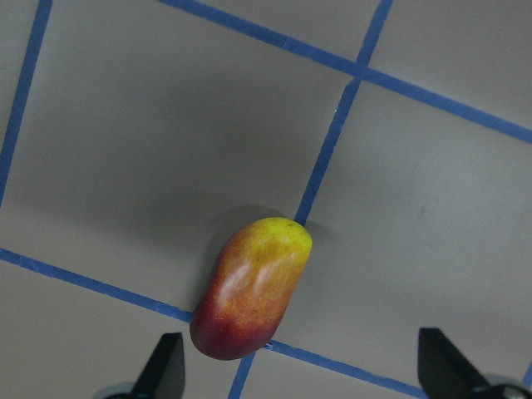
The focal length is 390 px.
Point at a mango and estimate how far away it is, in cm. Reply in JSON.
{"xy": [261, 262], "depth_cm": 26.8}
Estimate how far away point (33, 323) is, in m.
0.329
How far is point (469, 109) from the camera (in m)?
0.296
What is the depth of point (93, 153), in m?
0.304
